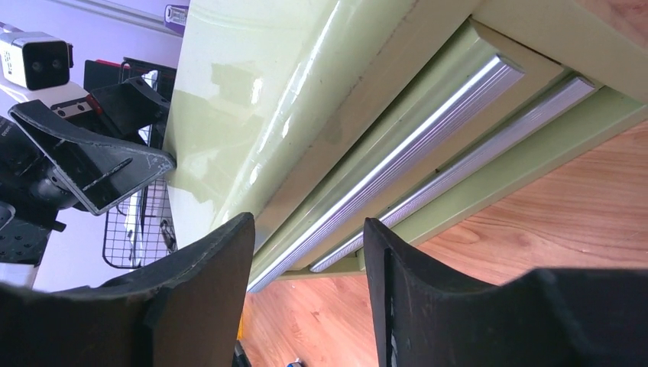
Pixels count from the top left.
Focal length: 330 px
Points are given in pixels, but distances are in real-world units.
How far is pixel x=232, y=277 away from pixel x=428, y=104?
Answer:
8.9 cm
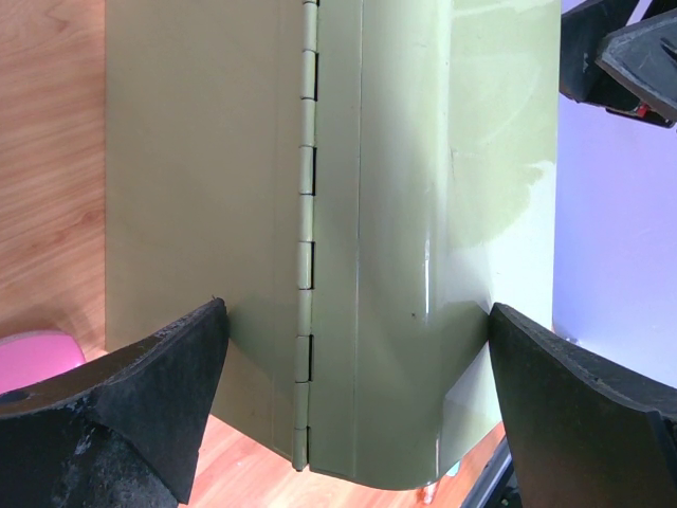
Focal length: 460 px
How far is pixel x=659, y=207 away from pixel x=385, y=65?
Answer:
60.9 cm
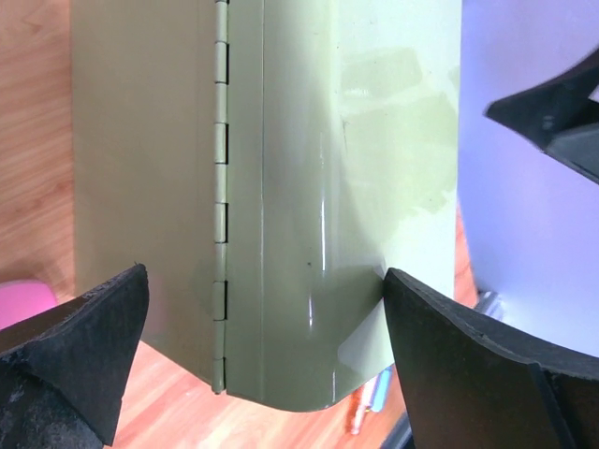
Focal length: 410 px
How far is pixel x=316, y=283 away from pixel x=313, y=289?
Answer:
0.2 cm
